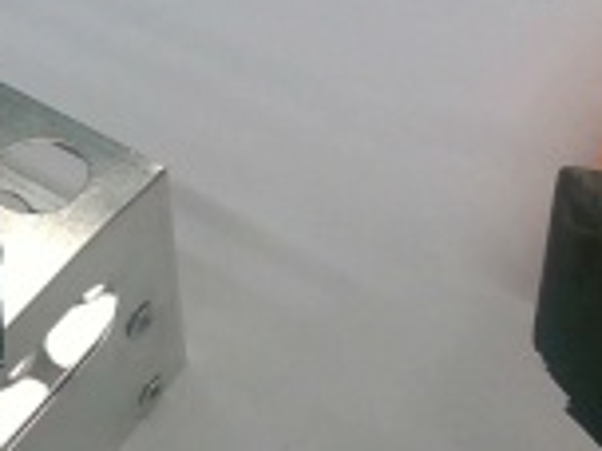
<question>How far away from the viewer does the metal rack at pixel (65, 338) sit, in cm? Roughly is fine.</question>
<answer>I'd estimate 16 cm.</answer>
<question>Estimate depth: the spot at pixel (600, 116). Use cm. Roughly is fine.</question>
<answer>Roughly 27 cm.</answer>
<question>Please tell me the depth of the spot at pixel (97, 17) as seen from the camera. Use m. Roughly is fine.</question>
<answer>0.29 m or so.</answer>
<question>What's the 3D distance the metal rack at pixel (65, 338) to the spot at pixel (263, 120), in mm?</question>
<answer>Close to 125 mm.</answer>
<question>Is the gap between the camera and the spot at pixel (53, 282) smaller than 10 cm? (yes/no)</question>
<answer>No</answer>
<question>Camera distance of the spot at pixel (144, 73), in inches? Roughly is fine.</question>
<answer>Roughly 11 in from the viewpoint.</answer>
